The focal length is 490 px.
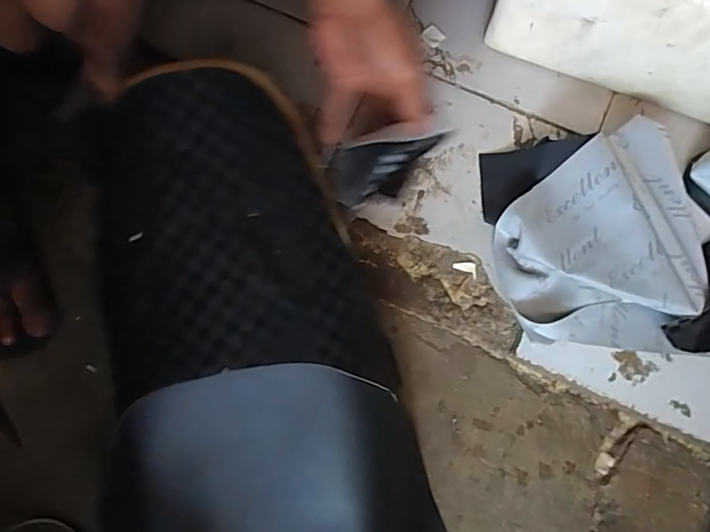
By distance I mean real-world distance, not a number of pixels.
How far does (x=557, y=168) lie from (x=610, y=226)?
90 millimetres

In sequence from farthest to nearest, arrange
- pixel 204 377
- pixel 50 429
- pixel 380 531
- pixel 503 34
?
pixel 503 34, pixel 50 429, pixel 380 531, pixel 204 377

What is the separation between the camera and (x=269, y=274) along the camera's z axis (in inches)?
16.68

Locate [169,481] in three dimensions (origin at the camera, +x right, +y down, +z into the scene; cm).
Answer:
(-16.6, 19.3, 43.9)

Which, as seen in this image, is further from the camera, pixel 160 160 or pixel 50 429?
pixel 50 429

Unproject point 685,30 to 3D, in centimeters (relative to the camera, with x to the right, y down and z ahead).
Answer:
(34.1, -24.3, 50.4)

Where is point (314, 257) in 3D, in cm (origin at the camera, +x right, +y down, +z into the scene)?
(-3.6, -0.7, 43.3)

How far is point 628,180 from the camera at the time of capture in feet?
1.823

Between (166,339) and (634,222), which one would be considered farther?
(634,222)

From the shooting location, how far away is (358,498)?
1.520 ft

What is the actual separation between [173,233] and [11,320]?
0.294 meters

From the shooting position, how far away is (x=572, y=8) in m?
0.534

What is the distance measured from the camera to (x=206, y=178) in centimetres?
42.4

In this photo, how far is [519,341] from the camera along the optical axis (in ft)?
1.904

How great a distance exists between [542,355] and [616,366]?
87mm

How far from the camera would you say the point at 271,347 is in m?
0.414

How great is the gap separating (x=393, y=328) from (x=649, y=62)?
1.388 feet

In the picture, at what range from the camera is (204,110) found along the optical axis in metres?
0.419

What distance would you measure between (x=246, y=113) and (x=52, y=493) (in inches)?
18.58

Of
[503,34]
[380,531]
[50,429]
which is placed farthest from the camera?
[503,34]

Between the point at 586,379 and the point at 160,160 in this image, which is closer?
the point at 160,160

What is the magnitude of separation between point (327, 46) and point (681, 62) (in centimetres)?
40.8

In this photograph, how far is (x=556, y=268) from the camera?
560 mm
